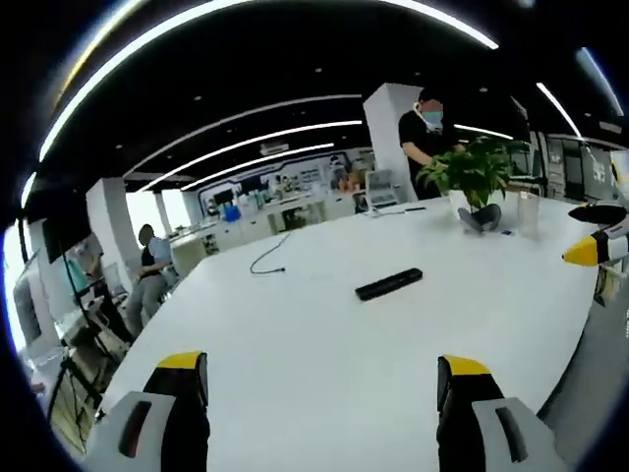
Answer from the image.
In camera coordinates, the seated person at (152,265) has a depth of 151 cm.
The depth of the black remote control at (389,284) is 40 cm.
The distance between the camera and the standing person at (425,128) comes out to 123 cm.
When the white table at (295,364) and the spot at (244,312) are compared by distance to the camera, the closer is the white table at (295,364).
In camera coordinates, the spot at (216,407) has a depth of 20 cm.
The depth of the spot at (336,175) is 315 cm.
